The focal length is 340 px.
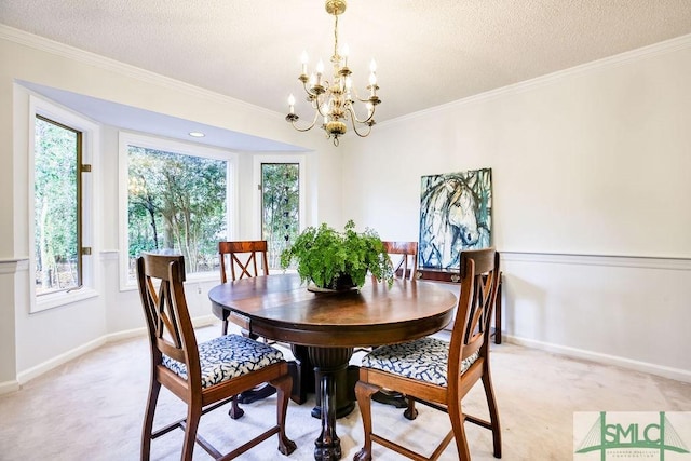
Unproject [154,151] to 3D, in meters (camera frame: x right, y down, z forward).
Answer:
(-2.17, -0.90, 3.83)

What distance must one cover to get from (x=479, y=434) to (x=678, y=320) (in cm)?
193

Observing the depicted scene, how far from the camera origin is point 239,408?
2080 mm

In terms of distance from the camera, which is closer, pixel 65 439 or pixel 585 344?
pixel 65 439

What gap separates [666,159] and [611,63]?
888 mm

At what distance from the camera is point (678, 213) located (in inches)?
98.3

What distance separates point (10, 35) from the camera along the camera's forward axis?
232 cm

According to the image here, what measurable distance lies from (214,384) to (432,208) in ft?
9.79

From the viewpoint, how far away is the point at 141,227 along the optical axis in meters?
3.73

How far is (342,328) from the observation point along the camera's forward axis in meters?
1.35

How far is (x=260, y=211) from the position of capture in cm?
454

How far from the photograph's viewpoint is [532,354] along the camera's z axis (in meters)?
2.99

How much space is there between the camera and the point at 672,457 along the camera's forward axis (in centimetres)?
163

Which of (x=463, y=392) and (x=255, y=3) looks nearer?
(x=463, y=392)

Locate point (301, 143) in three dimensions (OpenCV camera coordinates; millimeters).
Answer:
(-559, -1119, 4301)

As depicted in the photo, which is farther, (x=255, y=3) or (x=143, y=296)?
(x=255, y=3)

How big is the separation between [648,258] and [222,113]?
13.1ft

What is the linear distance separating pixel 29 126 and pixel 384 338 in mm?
3059

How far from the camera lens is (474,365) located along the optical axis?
5.26 feet

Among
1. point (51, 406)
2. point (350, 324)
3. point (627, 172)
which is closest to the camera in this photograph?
point (350, 324)

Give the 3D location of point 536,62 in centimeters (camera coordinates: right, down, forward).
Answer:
(159, -140, 280)

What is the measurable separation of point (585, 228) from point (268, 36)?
3.00 metres

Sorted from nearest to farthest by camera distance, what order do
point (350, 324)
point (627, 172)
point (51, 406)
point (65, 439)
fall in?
point (350, 324), point (65, 439), point (51, 406), point (627, 172)
